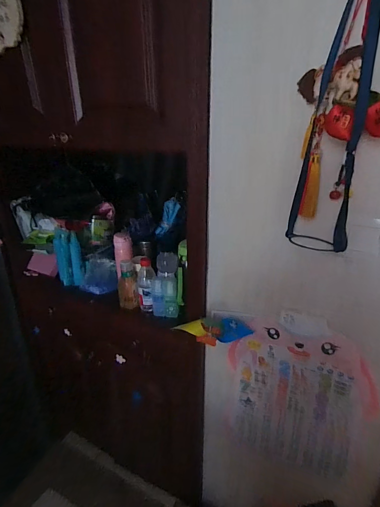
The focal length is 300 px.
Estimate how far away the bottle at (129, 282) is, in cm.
100.3
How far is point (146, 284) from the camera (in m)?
0.953
